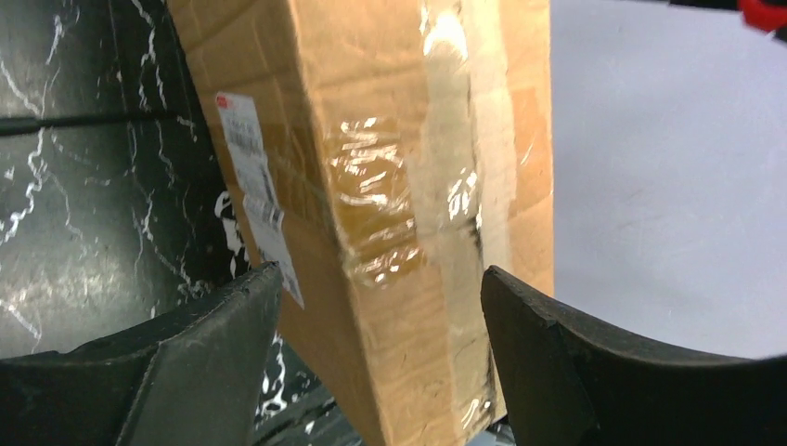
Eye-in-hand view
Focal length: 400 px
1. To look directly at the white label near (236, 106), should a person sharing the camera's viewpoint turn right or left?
left
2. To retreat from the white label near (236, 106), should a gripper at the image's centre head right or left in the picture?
right
